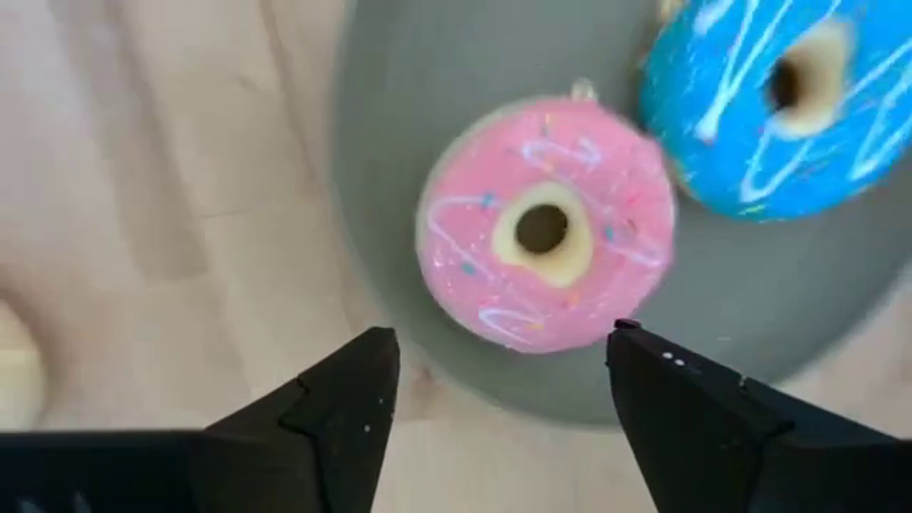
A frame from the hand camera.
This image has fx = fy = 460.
Q: How much reach is still needed along the approach axis to get level with the blue donut at (777, 100) in inches?
A: approximately 1.6in
Q: The pink donut at (545, 225) - right of the hand or not?
A: yes
Q: After going 0.7in forward, am I still short of the pink donut at (545, 225)?
A: yes
Q: Where is the grey plate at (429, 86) left-right relative to the gripper fingers, and how far in inches?
A: left: 0.8in
Q: In the approach direction, what's the distance between the fingertips and the grey plate in inches?
A: approximately 2.5in
Q: How should I move — left/right, up/down — so the gripper aims at the blue donut at (777, 100) in inches?
A: right: 3.1in, up: 2.1in
